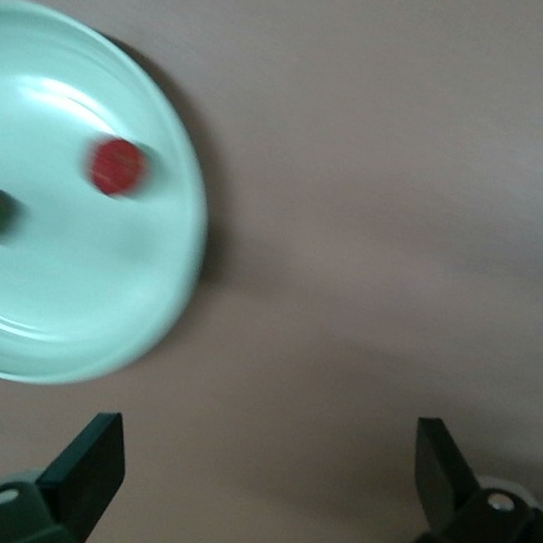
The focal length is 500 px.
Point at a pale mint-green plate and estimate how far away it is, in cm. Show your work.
Location: (5, 87)
Edges: (46, 8), (46, 381)
Size in the image = 381 - 8 = 373 px
Actual size ≈ 19.5 cm
Depth = focal length × actual size / size in the image = 500 × 19.5 / 373 = 26.1 cm
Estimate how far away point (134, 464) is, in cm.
31.8
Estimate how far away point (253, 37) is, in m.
0.255
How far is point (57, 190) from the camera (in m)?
0.275
